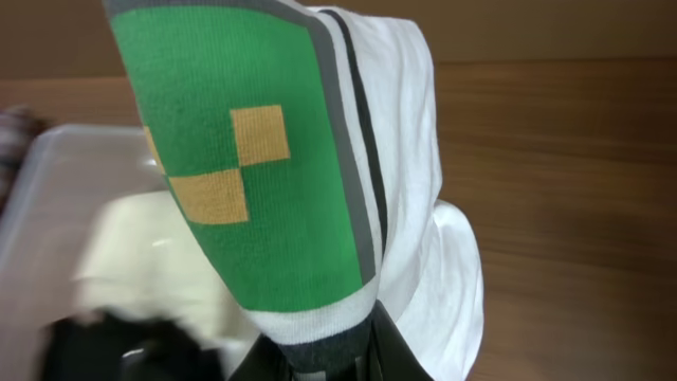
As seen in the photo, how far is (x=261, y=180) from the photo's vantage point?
0.063 meters

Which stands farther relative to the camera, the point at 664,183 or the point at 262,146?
the point at 664,183

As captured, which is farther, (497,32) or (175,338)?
(497,32)

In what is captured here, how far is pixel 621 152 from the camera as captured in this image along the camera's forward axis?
0.376 meters

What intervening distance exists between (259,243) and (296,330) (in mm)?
19

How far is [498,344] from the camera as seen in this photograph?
1.114 feet

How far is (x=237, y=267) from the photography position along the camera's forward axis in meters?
0.067

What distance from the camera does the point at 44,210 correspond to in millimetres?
356

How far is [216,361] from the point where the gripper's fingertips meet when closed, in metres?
0.268

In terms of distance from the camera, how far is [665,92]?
0.388 metres

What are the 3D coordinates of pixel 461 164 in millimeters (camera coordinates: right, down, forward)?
(149, -29, 403)

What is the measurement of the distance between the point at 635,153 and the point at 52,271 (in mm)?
646

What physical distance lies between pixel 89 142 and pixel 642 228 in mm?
581

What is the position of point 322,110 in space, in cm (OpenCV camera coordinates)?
(-0.3, -1.6, 6.9)

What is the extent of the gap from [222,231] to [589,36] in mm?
474

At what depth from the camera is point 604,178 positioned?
371 mm

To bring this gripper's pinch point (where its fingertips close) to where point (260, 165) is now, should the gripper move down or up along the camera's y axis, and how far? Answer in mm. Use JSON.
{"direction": "up", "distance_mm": 39}

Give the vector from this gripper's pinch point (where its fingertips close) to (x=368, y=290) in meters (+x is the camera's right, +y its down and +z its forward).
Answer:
(0.008, -0.012, -0.019)

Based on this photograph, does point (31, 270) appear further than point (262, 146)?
Yes

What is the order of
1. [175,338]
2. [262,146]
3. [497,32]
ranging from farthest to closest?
1. [497,32]
2. [175,338]
3. [262,146]

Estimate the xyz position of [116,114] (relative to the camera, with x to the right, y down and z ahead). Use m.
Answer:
(-0.332, -0.113, 0.518)

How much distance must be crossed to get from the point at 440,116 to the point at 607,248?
22.5 cm

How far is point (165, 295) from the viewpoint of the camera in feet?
1.086

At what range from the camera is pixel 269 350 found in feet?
0.206

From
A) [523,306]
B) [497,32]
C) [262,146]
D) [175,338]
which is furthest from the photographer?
[497,32]

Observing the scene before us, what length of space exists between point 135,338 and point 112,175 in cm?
19.8

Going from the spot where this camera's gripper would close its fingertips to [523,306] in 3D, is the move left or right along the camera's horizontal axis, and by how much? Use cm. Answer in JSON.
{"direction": "right", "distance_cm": 19.1}
